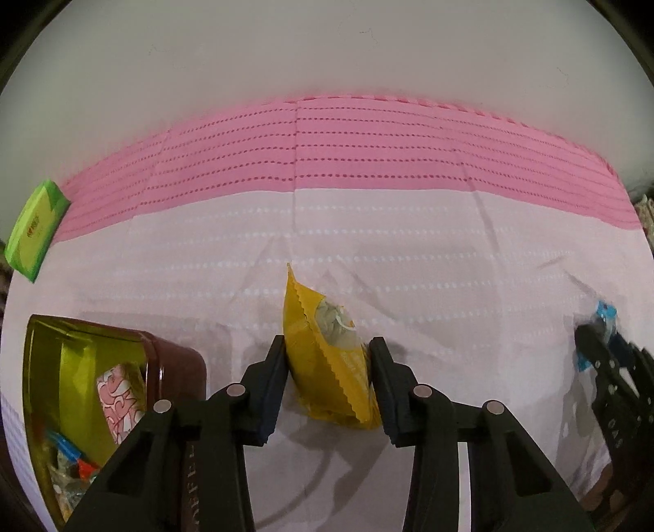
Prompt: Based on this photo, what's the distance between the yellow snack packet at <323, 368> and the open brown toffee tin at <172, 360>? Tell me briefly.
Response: 6.7 centimeters

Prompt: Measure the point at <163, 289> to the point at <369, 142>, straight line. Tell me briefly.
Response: The distance is about 19.3 centimeters.

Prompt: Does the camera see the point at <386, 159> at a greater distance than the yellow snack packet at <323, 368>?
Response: yes

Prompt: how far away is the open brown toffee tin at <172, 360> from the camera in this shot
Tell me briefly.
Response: About 9.1 centimeters.

